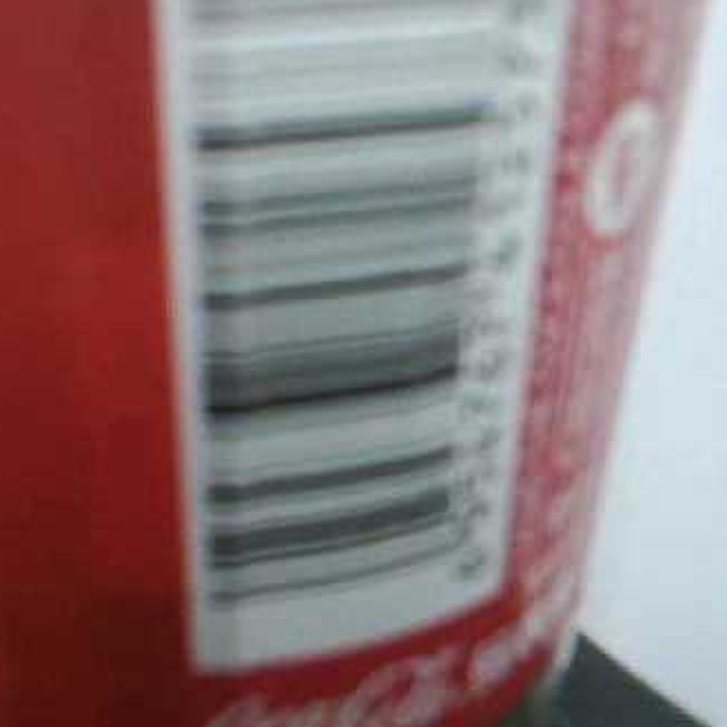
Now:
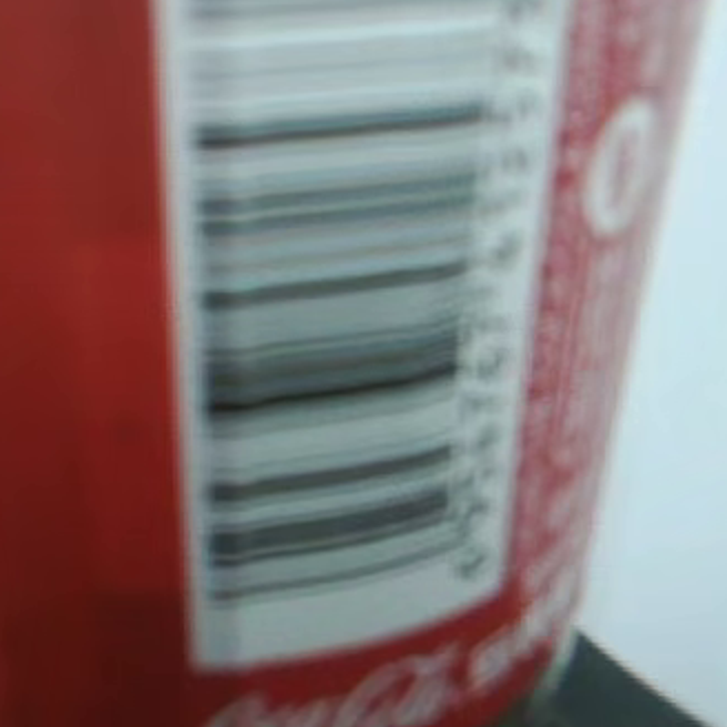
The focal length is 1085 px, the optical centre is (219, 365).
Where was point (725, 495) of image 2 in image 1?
[726, 512]
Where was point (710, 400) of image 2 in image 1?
[710, 417]
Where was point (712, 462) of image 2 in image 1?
[712, 479]
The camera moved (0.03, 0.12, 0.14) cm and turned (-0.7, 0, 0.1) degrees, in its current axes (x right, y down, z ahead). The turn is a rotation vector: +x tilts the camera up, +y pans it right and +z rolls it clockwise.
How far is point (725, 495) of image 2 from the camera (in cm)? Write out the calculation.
Same point in image 1: (726, 512)
Lens distortion: small
Corrected for the turn = (726, 512) rotated by (0.7, 0, -0.1) degrees = (725, 498)
Shift in y = 498 − 495 = 3 px, too small to triangulate
Depth by eye ≈ 43.6 cm
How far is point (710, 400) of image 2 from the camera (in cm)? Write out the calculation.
Same point in image 1: (710, 417)
Lens distortion: small
Corrected for the turn = (710, 417) rotated by (0.7, 0, -0.1) degrees = (710, 403)
Shift in y = 403 − 400 = 3 px, too small to triangulate
Depth by eye ≈ 42.2 cm
